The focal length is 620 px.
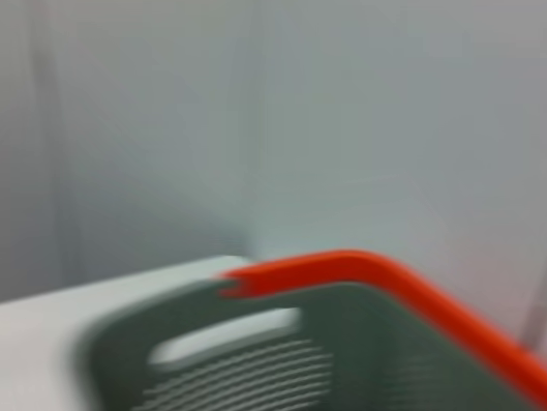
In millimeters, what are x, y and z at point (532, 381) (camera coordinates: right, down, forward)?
(163, 111, 393)

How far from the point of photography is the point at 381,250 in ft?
1.853

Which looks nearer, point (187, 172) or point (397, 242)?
point (397, 242)

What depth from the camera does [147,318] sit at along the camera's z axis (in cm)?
40.3

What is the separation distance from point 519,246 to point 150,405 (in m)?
0.274

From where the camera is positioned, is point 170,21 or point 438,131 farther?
point 170,21

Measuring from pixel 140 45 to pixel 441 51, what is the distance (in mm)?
311

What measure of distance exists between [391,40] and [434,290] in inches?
7.67

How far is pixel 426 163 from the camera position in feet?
1.592

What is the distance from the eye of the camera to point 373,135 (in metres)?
0.537

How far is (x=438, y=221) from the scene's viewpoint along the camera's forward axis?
1.597ft

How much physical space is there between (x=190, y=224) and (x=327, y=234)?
20.9 cm

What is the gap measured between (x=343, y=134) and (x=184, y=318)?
242mm

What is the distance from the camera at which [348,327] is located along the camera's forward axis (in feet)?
1.629

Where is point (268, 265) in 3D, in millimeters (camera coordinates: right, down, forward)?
(-4, 44, 457)

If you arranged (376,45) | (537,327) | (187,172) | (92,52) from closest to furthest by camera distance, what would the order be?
(537,327), (376,45), (92,52), (187,172)

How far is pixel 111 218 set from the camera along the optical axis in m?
0.727

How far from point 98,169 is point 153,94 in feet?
0.334

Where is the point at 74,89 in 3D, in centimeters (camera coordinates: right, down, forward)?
(-19.5, -11.3, 62.5)

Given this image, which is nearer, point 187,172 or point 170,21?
point 170,21

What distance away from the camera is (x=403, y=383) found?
0.489 m

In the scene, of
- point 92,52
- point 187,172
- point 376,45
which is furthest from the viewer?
point 187,172

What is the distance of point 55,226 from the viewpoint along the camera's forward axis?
700mm
